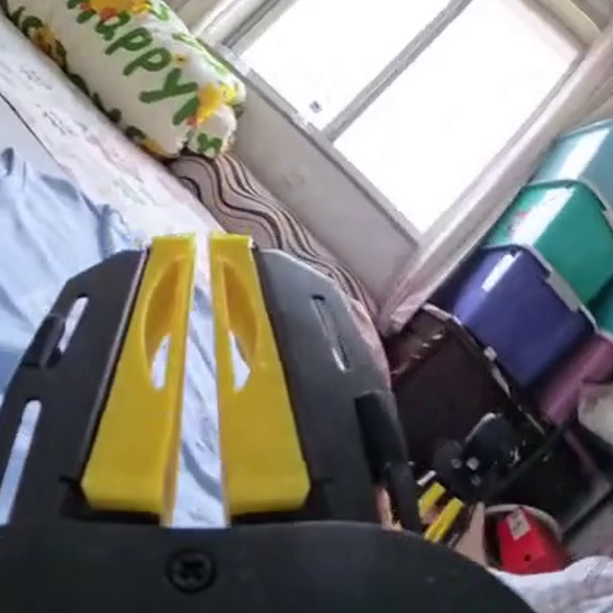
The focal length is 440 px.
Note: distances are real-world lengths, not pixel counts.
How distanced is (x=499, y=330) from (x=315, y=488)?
153.4 cm

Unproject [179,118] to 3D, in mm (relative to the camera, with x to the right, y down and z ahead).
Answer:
(-451, -684, 1448)

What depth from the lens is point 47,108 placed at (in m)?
0.855

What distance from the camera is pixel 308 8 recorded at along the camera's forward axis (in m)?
2.153

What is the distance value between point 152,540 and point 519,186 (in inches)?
81.00

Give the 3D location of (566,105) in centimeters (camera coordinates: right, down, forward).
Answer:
(126.2, -84.5, 175.3)

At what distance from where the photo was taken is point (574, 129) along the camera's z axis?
5.706 feet

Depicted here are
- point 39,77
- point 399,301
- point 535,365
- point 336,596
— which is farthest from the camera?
point 399,301

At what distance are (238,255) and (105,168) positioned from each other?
3.137 ft

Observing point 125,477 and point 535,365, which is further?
point 535,365

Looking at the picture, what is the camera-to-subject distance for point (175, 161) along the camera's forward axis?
5.463 ft

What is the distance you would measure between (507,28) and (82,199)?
2536 millimetres

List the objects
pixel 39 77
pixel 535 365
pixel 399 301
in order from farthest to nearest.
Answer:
1. pixel 399 301
2. pixel 535 365
3. pixel 39 77

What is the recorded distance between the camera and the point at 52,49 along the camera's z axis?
130.3 cm

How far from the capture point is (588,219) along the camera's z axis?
4.599ft

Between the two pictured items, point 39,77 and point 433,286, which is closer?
point 39,77

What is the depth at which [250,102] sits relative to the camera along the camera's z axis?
78.25 inches

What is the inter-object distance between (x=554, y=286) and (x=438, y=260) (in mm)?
546

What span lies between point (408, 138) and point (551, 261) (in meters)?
1.092

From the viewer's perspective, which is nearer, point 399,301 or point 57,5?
point 57,5

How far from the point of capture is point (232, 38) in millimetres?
2148

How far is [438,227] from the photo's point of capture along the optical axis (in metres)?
2.079

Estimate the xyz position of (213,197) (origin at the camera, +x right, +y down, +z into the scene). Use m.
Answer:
(-0.363, -0.427, 1.672)
